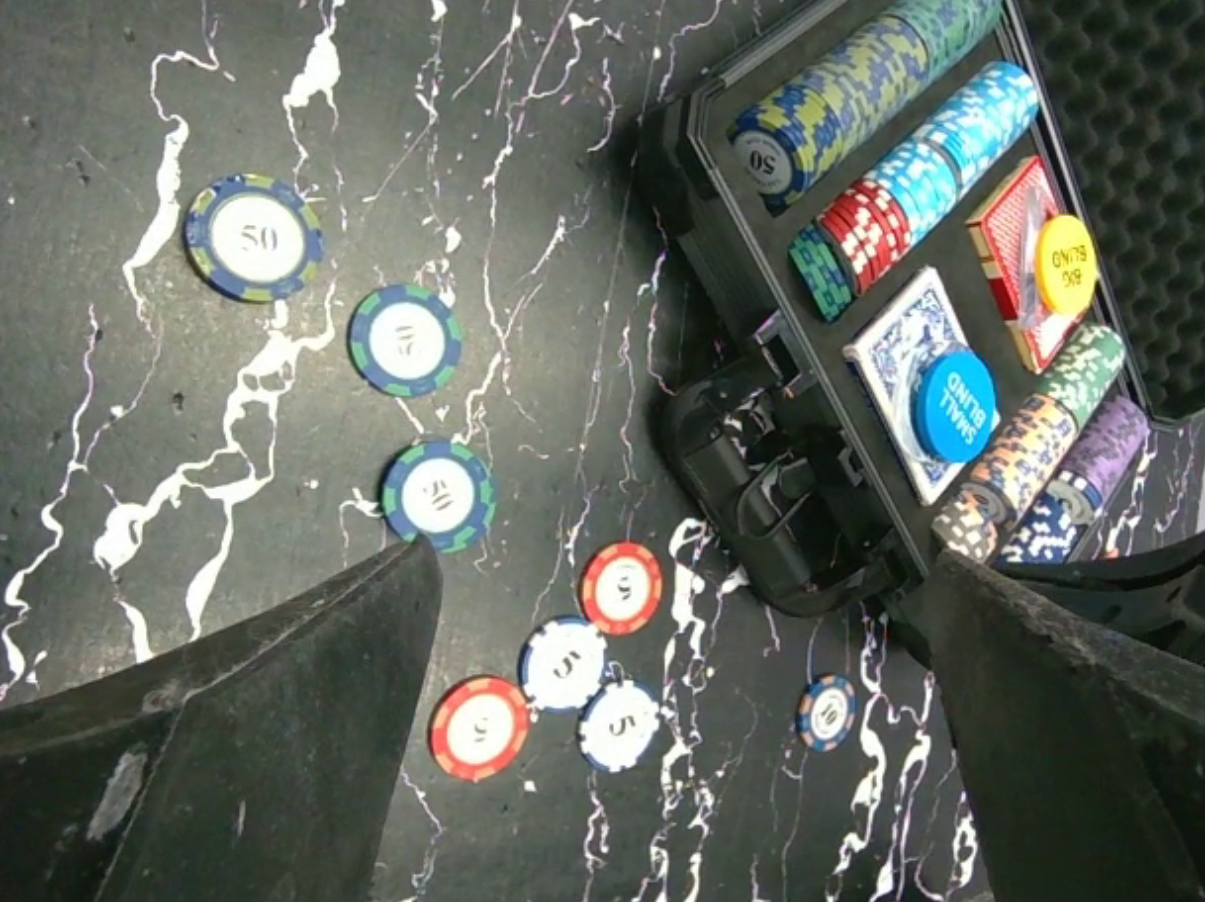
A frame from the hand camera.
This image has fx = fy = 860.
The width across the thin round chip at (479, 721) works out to 40 mm.
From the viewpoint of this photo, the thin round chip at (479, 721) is 331 mm away.
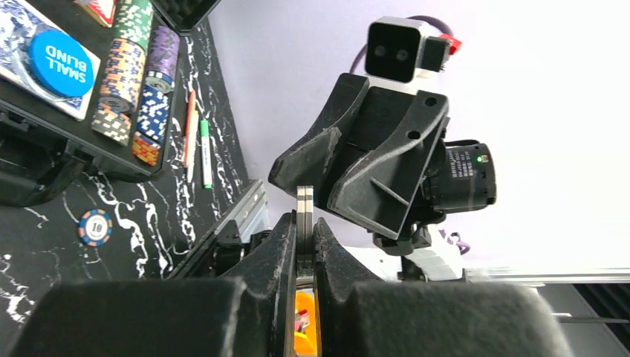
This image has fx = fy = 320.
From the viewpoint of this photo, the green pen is 579 mm away.
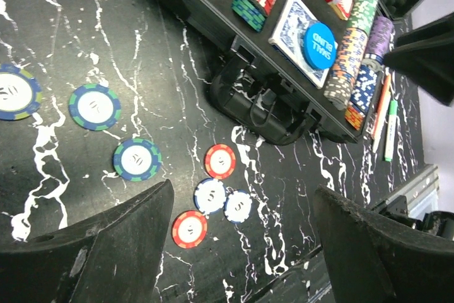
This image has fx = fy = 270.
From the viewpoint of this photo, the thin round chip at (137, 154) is 251 mm away.
